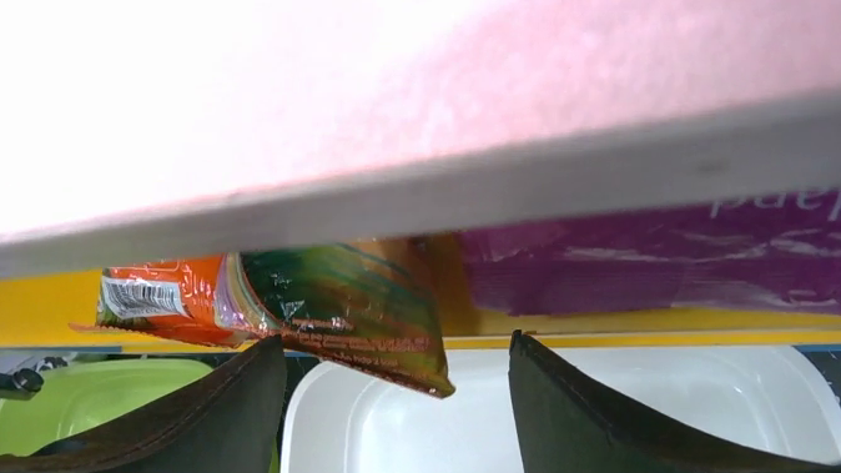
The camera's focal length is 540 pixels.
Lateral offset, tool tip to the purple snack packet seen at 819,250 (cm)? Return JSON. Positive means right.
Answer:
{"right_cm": 7.0}
